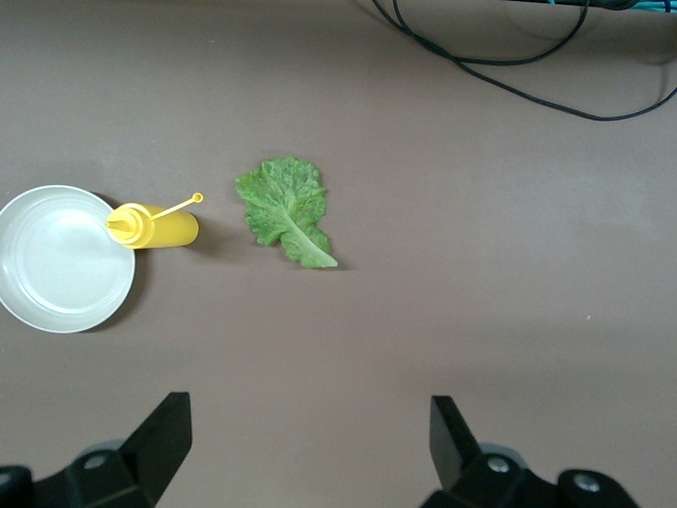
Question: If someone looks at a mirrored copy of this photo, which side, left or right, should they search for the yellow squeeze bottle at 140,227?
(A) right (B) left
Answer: (A) right

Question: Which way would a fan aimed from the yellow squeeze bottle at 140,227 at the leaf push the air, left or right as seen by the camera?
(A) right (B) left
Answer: (A) right

